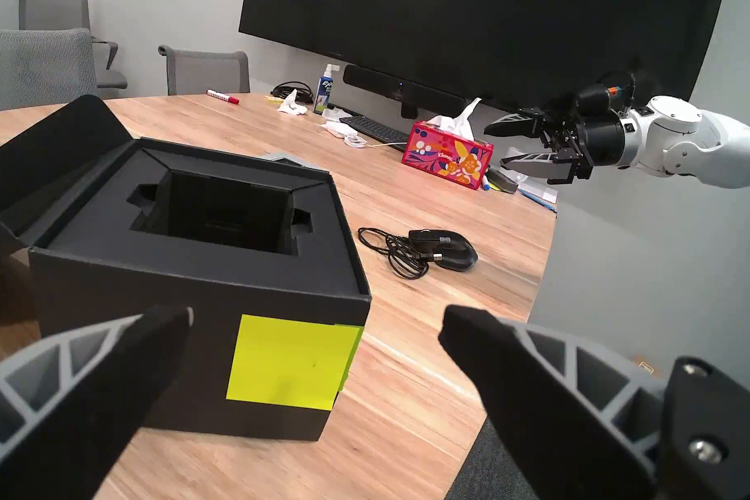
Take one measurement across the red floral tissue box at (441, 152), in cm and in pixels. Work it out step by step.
Real size ~ 22.5 cm
Edges: (408, 141), (486, 168)
Apparent size = sqrt((486 - 408)**2 + (168 - 141)**2) = 83 px
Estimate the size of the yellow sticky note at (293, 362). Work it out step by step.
Real size ~ 7.8 cm
Edges: (233, 356), (347, 368)
Apparent size = sqrt((347 - 233)**2 + (368 - 356)**2) = 115 px
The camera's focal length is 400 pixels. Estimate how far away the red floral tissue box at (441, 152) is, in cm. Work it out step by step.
Depth = focal length * real size / apparent size = 400 * 22.5 / 83 = 108.4 cm
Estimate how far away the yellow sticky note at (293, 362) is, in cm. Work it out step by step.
Depth = focal length * real size / apparent size = 400 * 7.8 / 115 = 27.1 cm
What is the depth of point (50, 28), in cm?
213.3
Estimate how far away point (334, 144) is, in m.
1.15
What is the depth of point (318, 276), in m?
0.27
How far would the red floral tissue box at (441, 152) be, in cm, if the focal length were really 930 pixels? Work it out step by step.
Depth = focal length * real size / apparent size = 930 * 22.5 / 83 = 252.1 cm
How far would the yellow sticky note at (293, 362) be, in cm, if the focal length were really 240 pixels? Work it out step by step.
Depth = focal length * real size / apparent size = 240 * 7.8 / 115 = 16.3 cm
